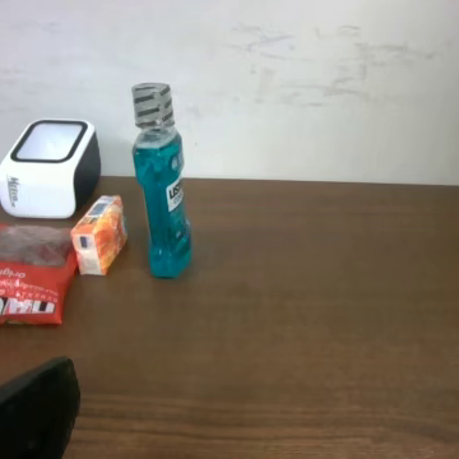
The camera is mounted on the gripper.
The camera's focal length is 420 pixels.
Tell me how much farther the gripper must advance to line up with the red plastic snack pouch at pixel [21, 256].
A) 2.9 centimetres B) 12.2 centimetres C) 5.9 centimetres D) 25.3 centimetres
D
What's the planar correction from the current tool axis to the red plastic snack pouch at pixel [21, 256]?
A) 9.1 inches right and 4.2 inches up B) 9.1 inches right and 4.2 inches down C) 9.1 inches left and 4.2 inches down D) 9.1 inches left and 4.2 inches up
C
